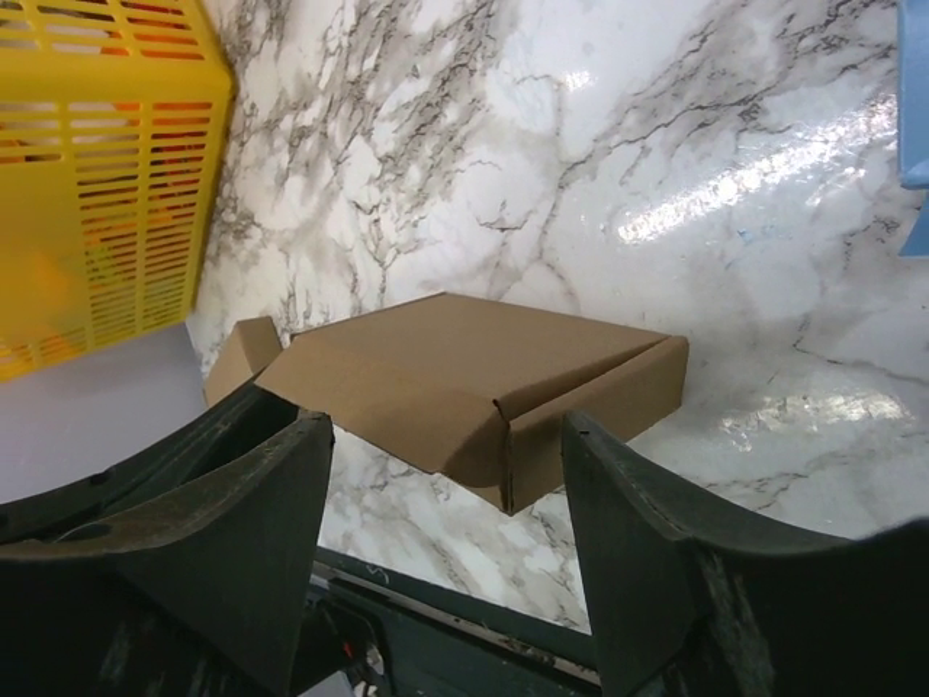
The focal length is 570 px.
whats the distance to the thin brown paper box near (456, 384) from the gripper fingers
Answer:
The separation between the fingertips and the thin brown paper box near (456, 384) measures 1.6 centimetres.
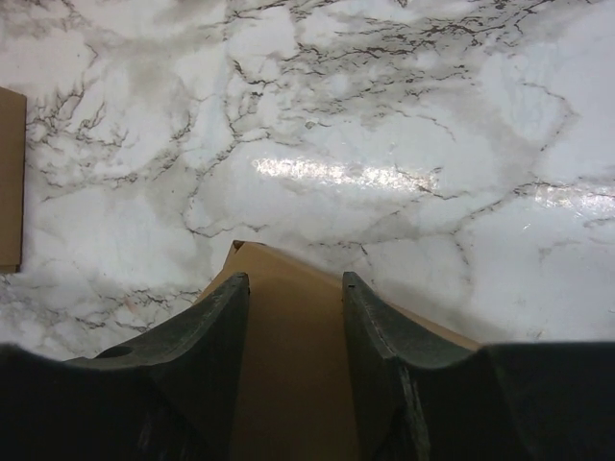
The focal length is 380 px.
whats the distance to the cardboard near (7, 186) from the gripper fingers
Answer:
The separation between the fingertips and the cardboard near (7, 186) measures 26.1 centimetres.
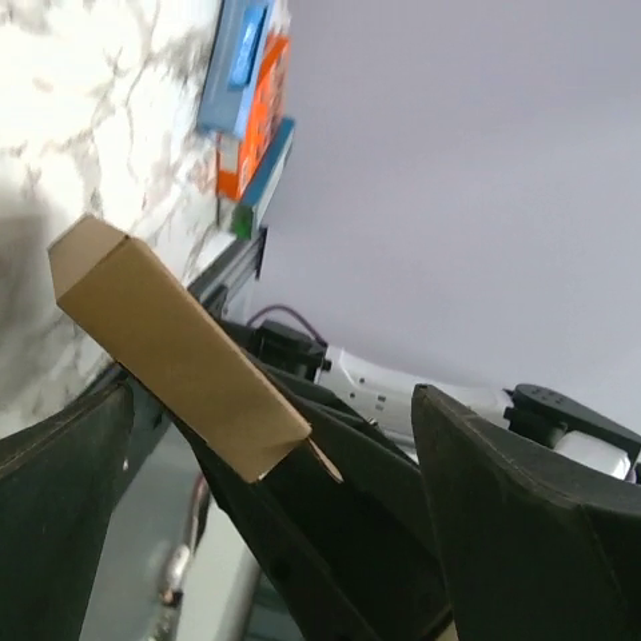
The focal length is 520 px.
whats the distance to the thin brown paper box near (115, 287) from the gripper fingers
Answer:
The separation between the fingertips and the thin brown paper box near (115, 287) measures 5.1 centimetres.
